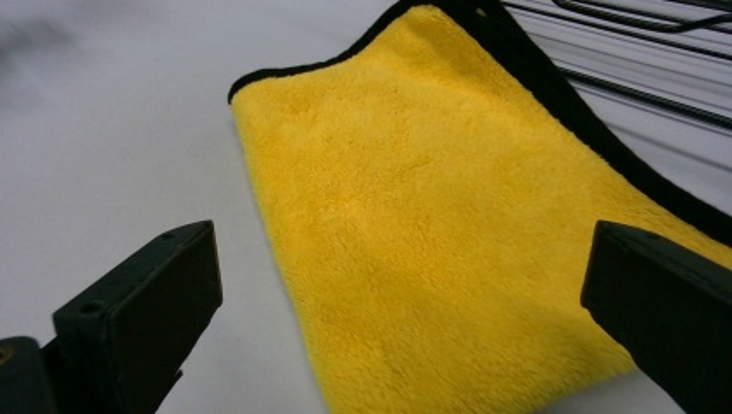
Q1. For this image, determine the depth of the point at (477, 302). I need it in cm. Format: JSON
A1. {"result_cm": 13.3}

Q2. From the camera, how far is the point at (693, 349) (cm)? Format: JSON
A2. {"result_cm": 6.3}

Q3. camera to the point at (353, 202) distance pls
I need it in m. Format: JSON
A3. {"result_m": 0.166}

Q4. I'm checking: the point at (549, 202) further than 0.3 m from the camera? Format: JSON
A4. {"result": false}

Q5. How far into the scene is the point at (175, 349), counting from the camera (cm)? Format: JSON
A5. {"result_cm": 7.2}

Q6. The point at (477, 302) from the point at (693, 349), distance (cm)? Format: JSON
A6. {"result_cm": 7.3}

